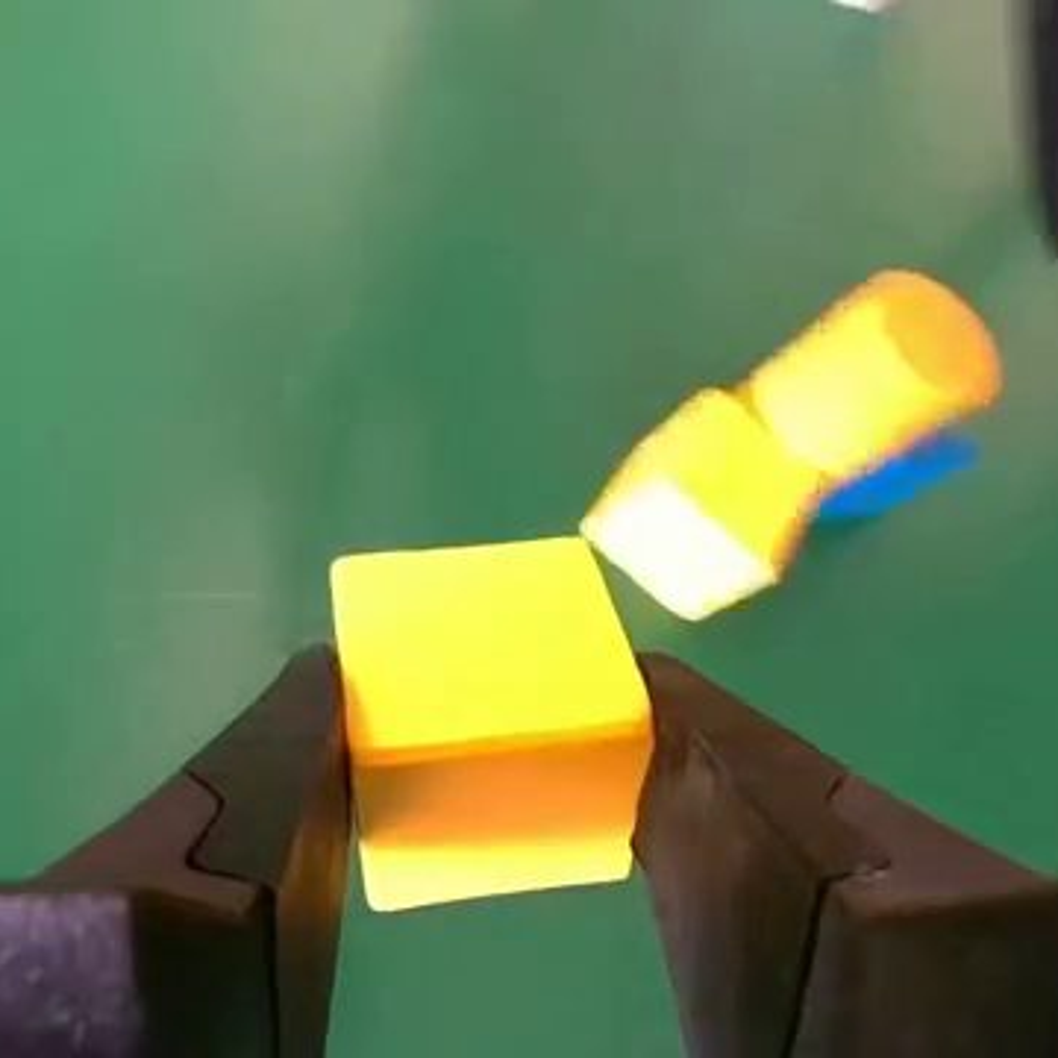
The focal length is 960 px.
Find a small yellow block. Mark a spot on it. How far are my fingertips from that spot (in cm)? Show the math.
Where the fingertips would meet: at (491, 705), depth ≈ 11.0 cm
Small yellow block: at (706, 504), depth ≈ 17.8 cm
Ahead = object depth - fingertip depth = 17.8 - 11.0 = 6.8 cm
Right of the fingertips ≈ 4.7 cm
Down from the fingertips ≈ -2.6 cm
Distance = sqrt(ahead^2 + right^2 + down^2) = sqrt(6.8^2 + 4.7^2 + (-2.6)^2) = 8.7 cm
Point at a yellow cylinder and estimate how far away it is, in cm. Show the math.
Position in the image: (883, 371)
Edges: (832, 310), (915, 442)
Size in the image = sqrt((915 - 832)^2 + (442 - 310)^2) = 156 px
Real size ≈ 2.9 cm
Distance from the camera = focal length * real size / size in the image = 960 * 2.9 / 156 = 17.8 cm
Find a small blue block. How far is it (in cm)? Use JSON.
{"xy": [897, 489], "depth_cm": 21.9}
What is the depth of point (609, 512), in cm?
19.3
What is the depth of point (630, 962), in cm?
17.0
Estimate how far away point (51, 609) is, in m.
0.161
